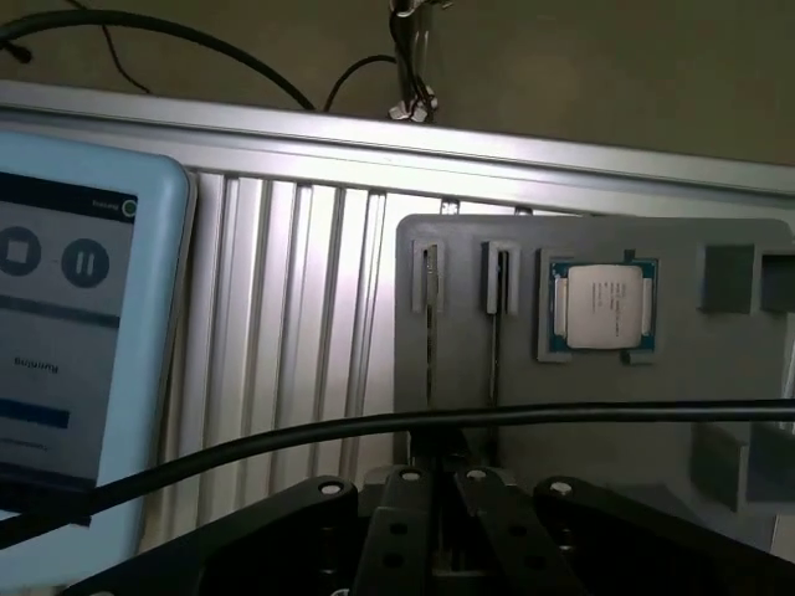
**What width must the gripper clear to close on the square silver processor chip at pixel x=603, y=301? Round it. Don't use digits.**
Five centimetres

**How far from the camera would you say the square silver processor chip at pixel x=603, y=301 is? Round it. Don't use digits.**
Twenty-five centimetres

